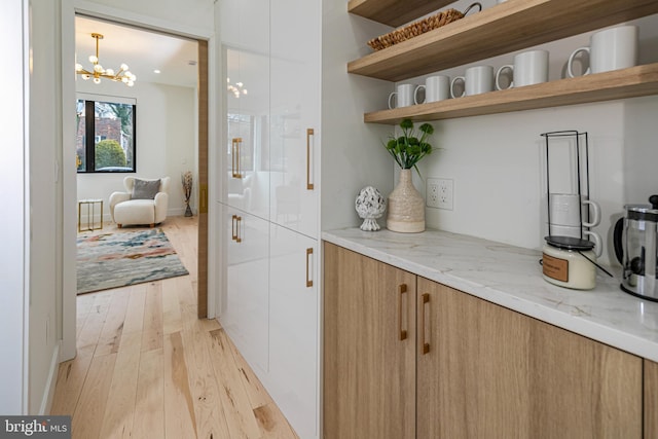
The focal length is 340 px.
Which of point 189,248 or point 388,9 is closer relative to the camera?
point 388,9

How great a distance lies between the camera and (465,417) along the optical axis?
840 millimetres

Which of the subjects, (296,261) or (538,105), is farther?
(296,261)

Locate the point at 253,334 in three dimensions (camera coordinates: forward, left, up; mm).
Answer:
(2023, 454, -692)

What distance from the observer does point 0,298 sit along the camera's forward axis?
1.21m

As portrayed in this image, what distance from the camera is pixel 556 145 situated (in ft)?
3.48

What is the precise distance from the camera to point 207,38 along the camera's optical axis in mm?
2576

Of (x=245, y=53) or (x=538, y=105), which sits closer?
(x=538, y=105)

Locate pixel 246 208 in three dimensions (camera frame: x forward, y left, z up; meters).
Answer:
(2.08, 0.51, 0.07)

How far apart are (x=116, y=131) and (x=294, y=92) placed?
7.24 m

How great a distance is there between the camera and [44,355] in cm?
166

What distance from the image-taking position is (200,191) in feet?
8.80

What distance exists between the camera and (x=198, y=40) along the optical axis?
8.57 ft

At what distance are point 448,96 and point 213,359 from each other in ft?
6.69

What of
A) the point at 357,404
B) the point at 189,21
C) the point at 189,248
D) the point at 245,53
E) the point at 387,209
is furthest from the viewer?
the point at 189,248

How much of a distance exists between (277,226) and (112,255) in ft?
12.7

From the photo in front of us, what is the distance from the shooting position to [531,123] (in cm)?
112

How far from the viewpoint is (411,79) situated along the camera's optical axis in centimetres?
152

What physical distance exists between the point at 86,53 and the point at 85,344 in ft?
17.2

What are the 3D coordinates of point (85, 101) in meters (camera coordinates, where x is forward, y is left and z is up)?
(6.73, 4.86, 2.36)

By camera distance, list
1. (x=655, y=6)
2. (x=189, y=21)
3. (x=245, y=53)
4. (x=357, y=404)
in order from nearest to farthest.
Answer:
(x=655, y=6), (x=357, y=404), (x=245, y=53), (x=189, y=21)

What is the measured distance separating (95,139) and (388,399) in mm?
7954

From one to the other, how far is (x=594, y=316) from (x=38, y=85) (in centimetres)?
208
